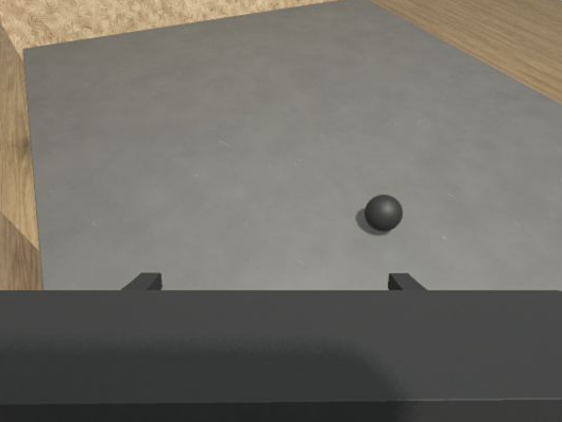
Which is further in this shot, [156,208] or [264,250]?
[156,208]

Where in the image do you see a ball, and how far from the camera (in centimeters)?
(384, 213), 36.2 centimeters

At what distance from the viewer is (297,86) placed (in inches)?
23.81

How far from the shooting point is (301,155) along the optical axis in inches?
18.86

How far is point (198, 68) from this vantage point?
0.64m

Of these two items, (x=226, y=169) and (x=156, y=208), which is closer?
(x=156, y=208)

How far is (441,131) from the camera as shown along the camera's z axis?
0.53 metres

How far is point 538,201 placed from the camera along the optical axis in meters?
0.43

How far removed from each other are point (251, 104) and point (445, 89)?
36.0 cm

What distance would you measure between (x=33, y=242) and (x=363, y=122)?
57.57 inches

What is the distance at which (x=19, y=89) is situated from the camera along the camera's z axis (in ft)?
7.03

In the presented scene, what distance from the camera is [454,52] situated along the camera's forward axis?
28.22 inches

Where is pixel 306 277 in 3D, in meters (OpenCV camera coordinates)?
(0.027, 0.071, 0.349)

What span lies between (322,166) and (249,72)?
0.28 m

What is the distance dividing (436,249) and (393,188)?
0.331 ft

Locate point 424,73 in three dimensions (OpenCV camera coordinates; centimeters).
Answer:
(28.0, -26.8, 65.1)

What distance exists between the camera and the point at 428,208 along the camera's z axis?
1.371ft

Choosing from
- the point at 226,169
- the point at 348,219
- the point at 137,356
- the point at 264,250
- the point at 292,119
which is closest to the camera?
the point at 137,356
